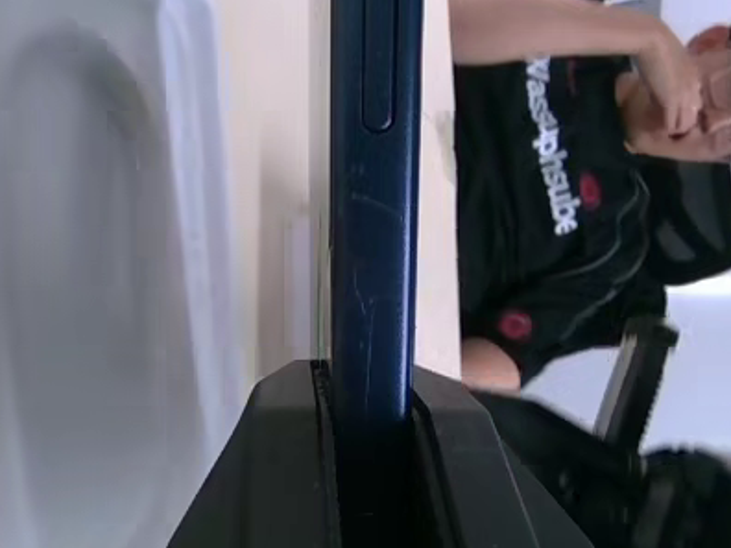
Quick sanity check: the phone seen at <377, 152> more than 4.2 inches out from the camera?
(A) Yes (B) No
B
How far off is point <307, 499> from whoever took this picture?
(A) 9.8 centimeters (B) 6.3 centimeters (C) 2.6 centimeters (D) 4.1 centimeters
B
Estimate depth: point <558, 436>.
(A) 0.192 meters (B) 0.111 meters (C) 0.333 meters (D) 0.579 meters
A
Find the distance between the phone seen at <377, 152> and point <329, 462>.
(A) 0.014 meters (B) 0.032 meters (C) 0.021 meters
B
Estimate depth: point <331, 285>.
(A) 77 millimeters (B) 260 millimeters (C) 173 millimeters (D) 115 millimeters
A
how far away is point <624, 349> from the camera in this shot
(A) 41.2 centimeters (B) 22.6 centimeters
B
